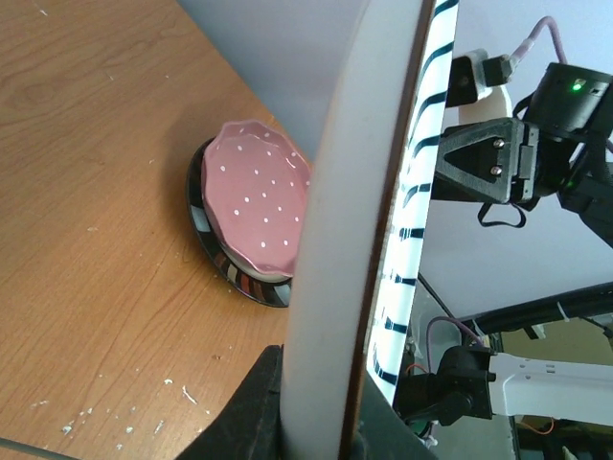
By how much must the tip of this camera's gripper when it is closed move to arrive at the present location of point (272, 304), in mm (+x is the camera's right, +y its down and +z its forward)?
(-35, 45, 316)

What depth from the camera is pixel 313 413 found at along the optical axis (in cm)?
5.1

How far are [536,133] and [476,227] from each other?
1.445 feet

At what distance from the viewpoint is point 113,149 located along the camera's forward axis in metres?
0.361

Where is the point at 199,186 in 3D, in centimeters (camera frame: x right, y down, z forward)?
(-10.8, -4.6, 39.0)

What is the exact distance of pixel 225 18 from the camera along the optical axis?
22.42 inches

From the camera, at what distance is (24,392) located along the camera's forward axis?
0.804 ft

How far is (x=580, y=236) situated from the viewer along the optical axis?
66.5 cm

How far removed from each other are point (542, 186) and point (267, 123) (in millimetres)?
389

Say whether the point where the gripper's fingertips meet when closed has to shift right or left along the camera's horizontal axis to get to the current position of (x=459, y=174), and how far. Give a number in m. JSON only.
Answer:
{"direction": "right", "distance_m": 0.116}

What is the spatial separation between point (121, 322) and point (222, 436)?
11.52 inches

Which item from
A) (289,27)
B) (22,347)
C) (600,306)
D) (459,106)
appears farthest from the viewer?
(600,306)

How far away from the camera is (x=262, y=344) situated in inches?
16.27

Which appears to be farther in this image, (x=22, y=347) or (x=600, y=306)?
(x=600, y=306)

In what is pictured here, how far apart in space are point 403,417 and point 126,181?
46.3 centimetres

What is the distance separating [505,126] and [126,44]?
1.328 feet

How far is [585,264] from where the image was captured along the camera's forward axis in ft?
2.283

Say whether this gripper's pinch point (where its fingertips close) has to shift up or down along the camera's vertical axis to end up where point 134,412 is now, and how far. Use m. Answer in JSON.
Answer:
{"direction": "down", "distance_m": 0.107}

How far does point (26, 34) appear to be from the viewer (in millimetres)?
338

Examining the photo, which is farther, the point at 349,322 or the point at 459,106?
the point at 459,106

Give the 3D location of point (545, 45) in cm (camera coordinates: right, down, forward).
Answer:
(32.4, -24.9, 49.7)

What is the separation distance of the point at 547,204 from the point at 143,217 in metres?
0.644

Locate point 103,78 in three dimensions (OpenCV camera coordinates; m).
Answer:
(-0.206, -0.158, 0.383)

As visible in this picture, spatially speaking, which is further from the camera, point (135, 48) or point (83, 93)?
point (135, 48)

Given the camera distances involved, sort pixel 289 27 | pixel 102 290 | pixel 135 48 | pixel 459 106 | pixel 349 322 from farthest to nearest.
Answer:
1. pixel 289 27
2. pixel 135 48
3. pixel 459 106
4. pixel 102 290
5. pixel 349 322

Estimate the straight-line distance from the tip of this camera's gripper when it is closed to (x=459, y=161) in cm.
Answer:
25.5

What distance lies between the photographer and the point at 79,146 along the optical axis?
336 millimetres
